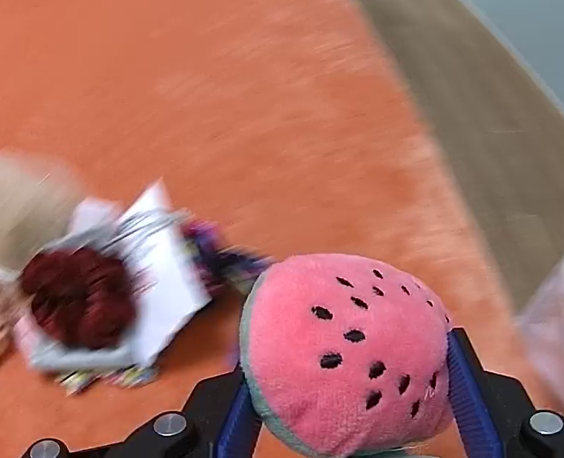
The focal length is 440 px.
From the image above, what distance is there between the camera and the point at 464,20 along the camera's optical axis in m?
1.54

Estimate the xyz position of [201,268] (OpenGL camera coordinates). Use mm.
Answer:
(-49, -23, -265)

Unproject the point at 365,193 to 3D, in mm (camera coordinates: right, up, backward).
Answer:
(67, 29, -352)

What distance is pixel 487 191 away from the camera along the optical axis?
3.352ft

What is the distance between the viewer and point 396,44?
141.3 cm

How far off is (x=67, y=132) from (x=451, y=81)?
1.23m

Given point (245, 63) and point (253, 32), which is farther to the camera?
point (253, 32)

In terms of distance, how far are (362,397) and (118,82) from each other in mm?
448

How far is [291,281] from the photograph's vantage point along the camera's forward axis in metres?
0.10

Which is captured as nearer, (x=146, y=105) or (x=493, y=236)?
(x=146, y=105)

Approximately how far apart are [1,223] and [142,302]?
0.12 m

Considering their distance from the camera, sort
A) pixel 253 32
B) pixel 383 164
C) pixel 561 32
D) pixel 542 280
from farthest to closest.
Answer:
pixel 561 32 → pixel 542 280 → pixel 253 32 → pixel 383 164

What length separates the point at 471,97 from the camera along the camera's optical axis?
124.9 cm

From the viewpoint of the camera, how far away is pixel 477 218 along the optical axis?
969mm

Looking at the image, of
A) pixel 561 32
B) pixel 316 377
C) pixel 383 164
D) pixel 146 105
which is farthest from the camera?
pixel 561 32

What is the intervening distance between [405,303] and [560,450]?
56 mm

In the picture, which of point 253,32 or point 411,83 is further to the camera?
point 411,83

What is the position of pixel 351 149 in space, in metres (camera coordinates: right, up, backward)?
(0.061, 0.070, -0.383)

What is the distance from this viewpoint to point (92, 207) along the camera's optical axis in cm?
29.2

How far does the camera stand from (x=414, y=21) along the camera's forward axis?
153.4 centimetres

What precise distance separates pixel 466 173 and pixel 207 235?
3.090 ft

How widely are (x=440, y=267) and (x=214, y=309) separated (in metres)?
0.17

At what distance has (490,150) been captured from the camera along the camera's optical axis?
1.11 metres
